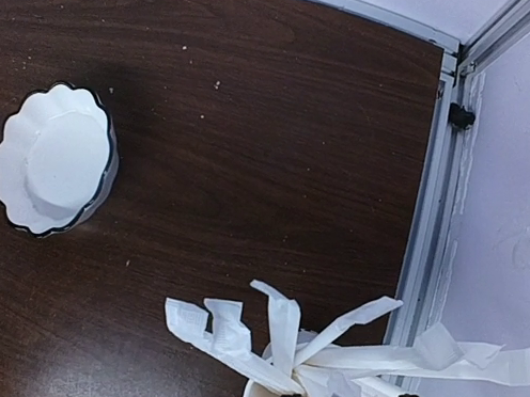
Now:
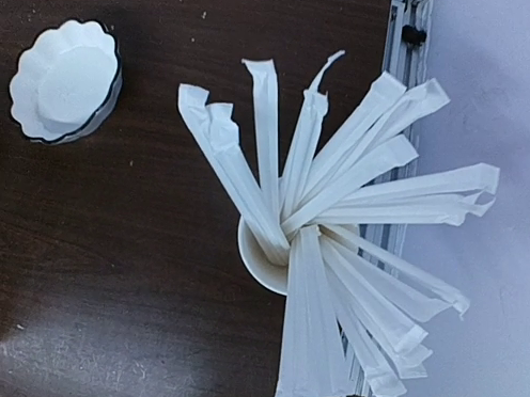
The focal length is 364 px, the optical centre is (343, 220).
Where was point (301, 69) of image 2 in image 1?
[329, 165]
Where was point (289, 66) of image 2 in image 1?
[315, 159]
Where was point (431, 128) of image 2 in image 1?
[472, 241]
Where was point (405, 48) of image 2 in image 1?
[450, 131]
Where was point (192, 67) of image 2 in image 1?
[200, 153]
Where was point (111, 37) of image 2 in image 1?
[103, 113]
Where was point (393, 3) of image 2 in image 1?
[441, 78]
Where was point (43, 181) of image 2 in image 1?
[33, 266]
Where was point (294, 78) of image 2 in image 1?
[319, 175]
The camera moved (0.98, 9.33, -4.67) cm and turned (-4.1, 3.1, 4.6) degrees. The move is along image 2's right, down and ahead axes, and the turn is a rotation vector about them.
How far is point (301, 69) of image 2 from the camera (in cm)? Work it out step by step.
Match in image 1: (329, 165)
Lens distortion: too large to triangulate
Depth ~ 37.8 cm
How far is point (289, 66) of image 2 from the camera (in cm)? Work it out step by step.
Match in image 1: (315, 159)
Lens distortion: too large to triangulate
Depth ~ 37.4 cm
